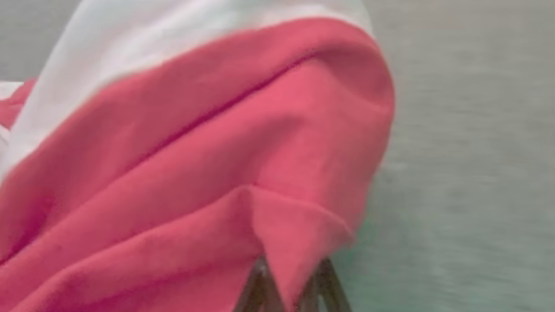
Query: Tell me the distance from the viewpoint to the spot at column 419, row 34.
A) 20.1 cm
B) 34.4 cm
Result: A
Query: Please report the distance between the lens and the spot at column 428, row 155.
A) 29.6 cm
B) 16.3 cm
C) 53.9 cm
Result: B
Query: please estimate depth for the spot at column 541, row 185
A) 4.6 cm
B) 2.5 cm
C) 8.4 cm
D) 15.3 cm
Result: D
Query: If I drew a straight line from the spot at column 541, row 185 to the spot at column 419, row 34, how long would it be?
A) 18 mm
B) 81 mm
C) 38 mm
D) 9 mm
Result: B
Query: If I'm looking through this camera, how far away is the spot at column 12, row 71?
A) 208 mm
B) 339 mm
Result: A
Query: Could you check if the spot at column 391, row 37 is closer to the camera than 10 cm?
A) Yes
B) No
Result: B
